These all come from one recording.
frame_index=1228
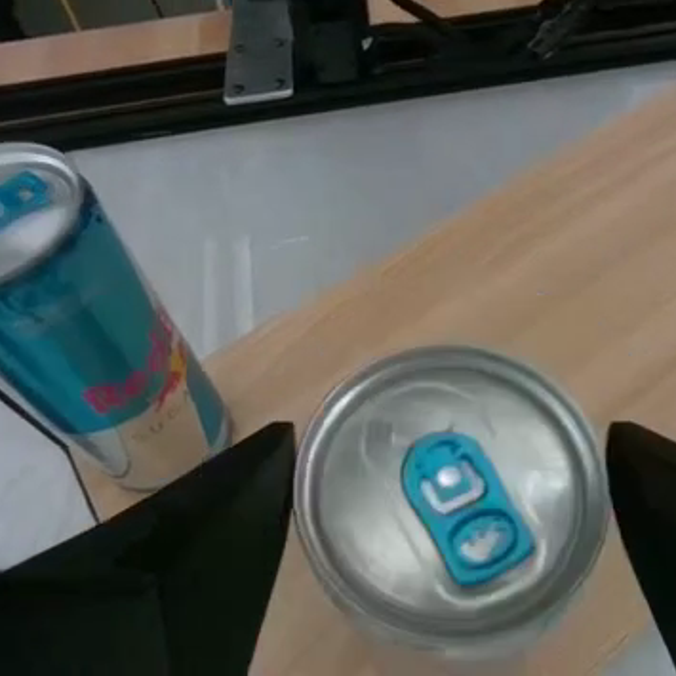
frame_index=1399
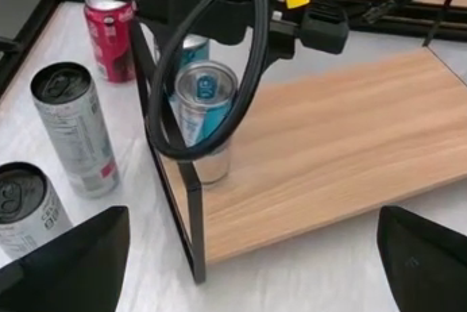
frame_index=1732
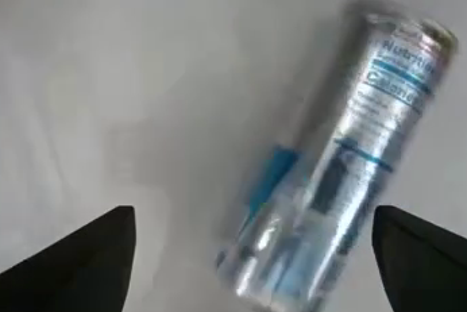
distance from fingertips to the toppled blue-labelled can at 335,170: 7.4 centimetres.
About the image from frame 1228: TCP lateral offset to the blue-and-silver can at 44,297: Left: 9.3 centimetres.
